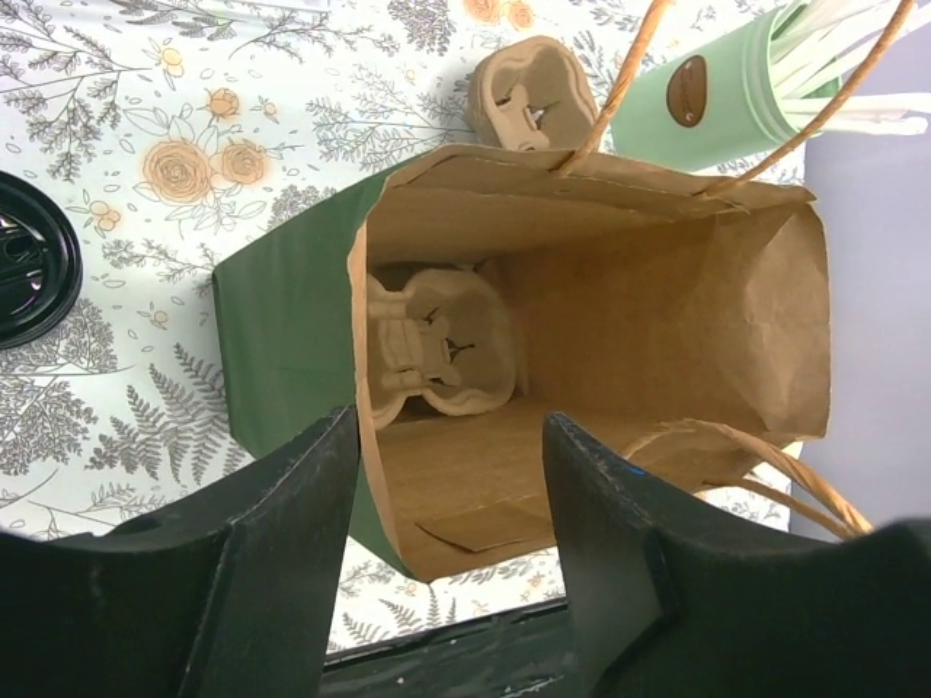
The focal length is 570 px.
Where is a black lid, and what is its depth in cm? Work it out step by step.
Location: (40, 255)
Endpoints: (40, 192), (40, 335)
Span in pixels = 335 − 192 = 143 px
Real span ≈ 7.3 cm
Distance from the camera = focal length × real span ÷ span in pixels = 570 × 7.3 ÷ 143 = 29.1 cm
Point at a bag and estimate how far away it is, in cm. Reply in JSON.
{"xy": [664, 301], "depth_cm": 31.2}
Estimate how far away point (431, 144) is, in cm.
45.0
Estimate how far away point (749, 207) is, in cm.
25.5
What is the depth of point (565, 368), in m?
0.39
